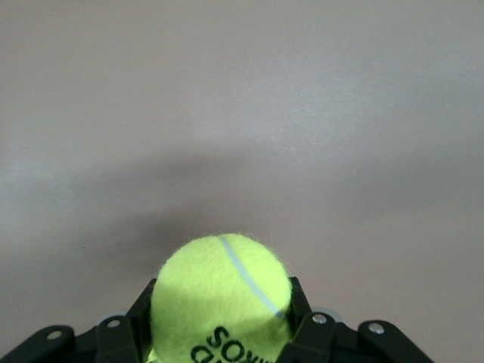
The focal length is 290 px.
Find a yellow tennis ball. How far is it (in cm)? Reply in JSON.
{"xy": [221, 299], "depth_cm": 11.2}
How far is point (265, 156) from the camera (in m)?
0.335
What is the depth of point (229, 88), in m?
0.325
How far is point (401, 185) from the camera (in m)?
0.343
